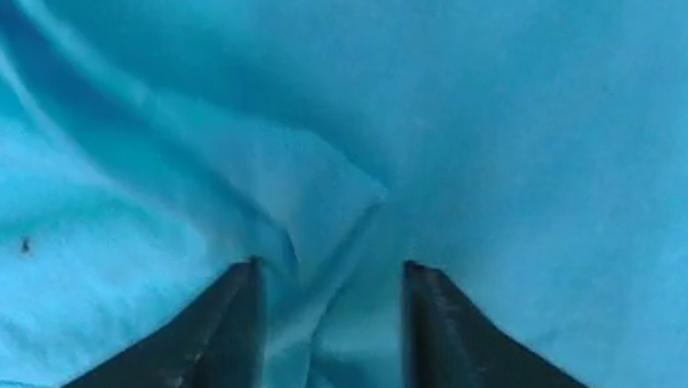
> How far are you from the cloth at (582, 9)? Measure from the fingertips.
67 mm
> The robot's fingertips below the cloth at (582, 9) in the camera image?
yes
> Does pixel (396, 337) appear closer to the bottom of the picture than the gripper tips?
yes
